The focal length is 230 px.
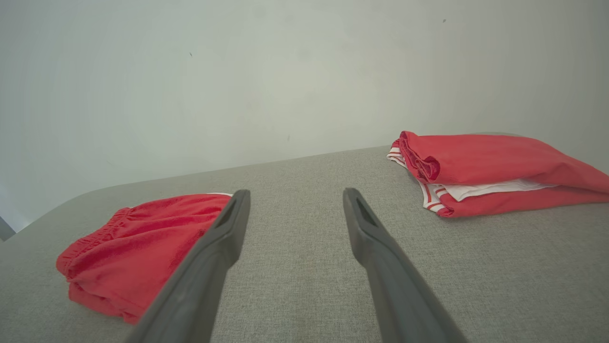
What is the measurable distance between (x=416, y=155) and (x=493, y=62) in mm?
400

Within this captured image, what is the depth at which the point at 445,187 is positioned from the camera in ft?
0.858

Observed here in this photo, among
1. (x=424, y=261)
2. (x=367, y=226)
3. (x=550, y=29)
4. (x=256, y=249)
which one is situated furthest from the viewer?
(x=550, y=29)

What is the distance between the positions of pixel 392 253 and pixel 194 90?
0.669 m

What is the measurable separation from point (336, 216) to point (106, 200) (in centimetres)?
47.7

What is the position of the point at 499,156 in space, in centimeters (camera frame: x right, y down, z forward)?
(23.7, -3.9, 27.6)

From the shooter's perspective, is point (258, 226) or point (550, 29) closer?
point (258, 226)

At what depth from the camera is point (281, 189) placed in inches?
14.18

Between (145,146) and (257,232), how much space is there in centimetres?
60.8

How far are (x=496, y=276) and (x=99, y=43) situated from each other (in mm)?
894

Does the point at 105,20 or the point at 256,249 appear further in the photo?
the point at 105,20

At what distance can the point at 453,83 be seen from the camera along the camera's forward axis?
53.2 cm

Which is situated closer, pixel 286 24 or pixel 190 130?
pixel 286 24

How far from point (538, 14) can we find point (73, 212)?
1035mm

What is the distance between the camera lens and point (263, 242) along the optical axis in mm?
265

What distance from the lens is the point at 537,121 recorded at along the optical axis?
548 millimetres

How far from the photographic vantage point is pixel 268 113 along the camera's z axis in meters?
0.607

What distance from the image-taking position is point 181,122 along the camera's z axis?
64.0 cm

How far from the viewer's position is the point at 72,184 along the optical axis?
77.8 centimetres

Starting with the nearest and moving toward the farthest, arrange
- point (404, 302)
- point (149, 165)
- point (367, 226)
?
point (404, 302), point (367, 226), point (149, 165)

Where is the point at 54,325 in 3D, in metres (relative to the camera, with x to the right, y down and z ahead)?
(-0.259, 0.142, 0.222)

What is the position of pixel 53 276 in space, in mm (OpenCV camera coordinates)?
(-324, 114, 282)

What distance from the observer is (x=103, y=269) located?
0.701ft
